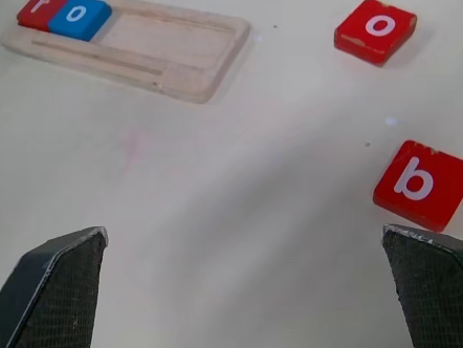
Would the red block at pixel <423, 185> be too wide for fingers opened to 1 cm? Yes
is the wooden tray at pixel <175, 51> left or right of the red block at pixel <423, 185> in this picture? Left
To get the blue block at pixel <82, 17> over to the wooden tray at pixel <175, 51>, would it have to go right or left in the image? Right
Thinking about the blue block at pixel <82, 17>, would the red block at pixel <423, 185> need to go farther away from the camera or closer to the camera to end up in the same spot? Farther
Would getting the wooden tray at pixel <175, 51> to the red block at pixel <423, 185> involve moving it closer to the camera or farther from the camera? Closer
